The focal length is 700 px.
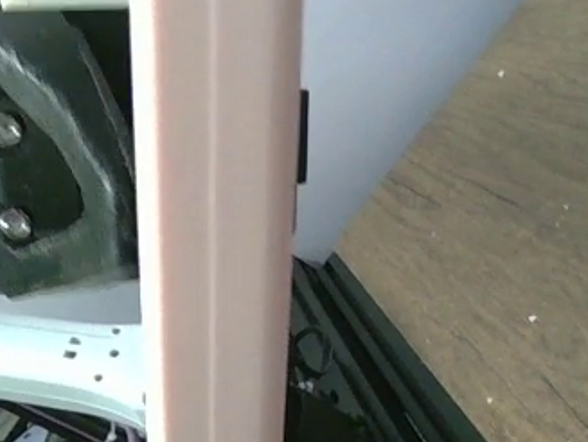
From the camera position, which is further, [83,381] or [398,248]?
[398,248]

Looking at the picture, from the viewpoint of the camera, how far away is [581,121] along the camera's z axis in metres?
0.50

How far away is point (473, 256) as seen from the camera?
510mm

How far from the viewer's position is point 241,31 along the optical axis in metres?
0.05

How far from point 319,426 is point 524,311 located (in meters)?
0.14

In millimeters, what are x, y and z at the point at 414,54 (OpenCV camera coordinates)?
(115, -160, 720)

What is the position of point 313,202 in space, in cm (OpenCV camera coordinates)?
(1.9, -1.9, 74.5)

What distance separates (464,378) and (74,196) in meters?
0.35

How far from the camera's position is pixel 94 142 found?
0.12 meters

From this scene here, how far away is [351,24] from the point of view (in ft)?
2.29

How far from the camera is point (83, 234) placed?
0.13 metres

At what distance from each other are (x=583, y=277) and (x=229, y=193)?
405 mm

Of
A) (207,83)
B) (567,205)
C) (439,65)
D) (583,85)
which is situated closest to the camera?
(207,83)

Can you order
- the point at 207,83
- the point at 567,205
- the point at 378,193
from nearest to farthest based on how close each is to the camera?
1. the point at 207,83
2. the point at 567,205
3. the point at 378,193

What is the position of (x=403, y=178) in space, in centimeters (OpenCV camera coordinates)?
(9.6, -3.7, 65.3)

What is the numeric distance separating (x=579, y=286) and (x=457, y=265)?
11.0cm

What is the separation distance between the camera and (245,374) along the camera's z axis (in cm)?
5.7

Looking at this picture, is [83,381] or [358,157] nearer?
[83,381]

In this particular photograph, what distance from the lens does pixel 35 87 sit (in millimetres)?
134

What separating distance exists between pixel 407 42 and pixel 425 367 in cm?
35.7

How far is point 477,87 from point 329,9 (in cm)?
15.7

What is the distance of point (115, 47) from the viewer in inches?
6.59

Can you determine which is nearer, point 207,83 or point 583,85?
point 207,83
